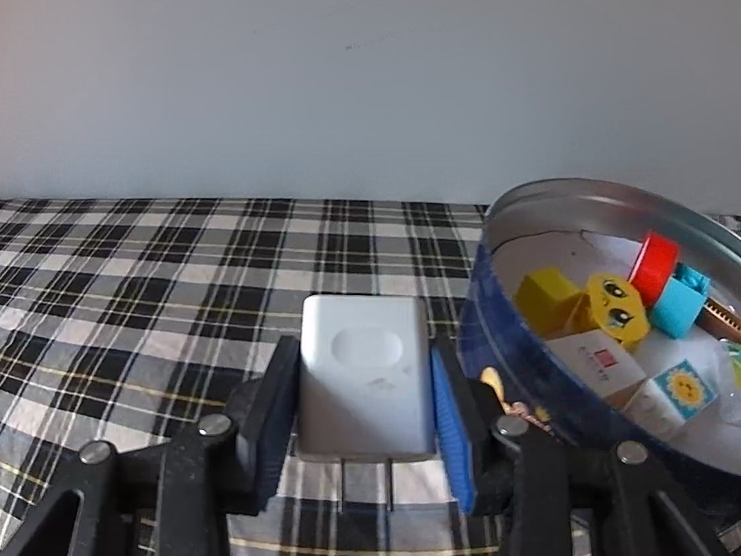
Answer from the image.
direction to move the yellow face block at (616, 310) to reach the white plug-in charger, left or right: left
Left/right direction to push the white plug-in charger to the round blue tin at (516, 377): right.
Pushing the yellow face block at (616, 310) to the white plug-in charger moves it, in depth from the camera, closer
